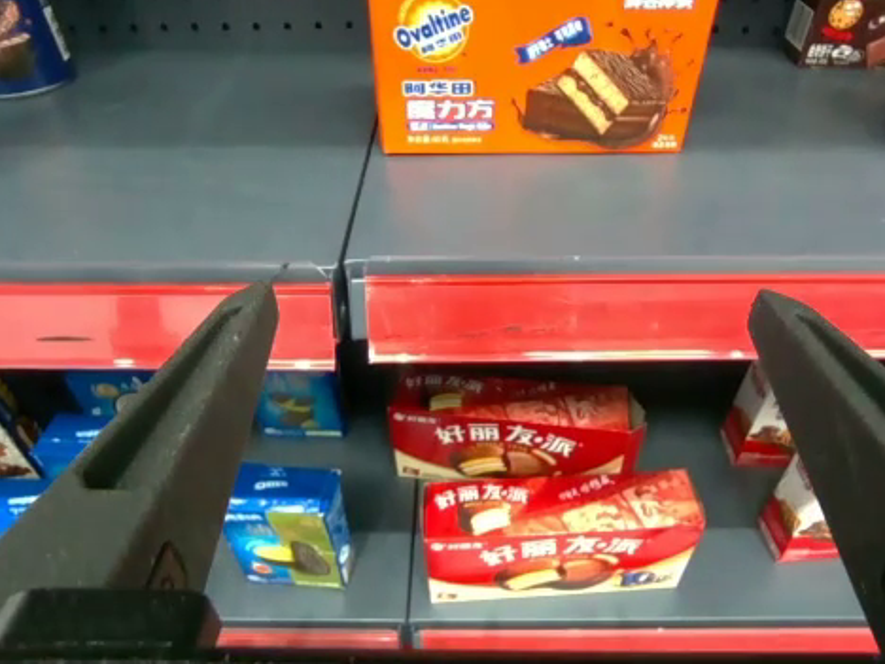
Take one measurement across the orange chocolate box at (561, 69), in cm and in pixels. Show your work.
Actual size ≈ 15.4 cm
Edges: (375, 69), (702, 69)
Size in pixels = 702 - 375 = 327 px
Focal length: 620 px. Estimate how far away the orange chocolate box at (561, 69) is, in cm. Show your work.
Distance = focal length · actual size / size in pixels = 620 · 15.4 / 327 = 29.2 cm
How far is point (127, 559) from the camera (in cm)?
6.8
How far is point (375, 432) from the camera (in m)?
0.633
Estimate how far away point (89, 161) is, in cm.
32.2
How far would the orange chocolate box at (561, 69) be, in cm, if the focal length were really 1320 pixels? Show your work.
Distance = focal length · actual size / size in pixels = 1320 · 15.4 / 327 = 62.2 cm
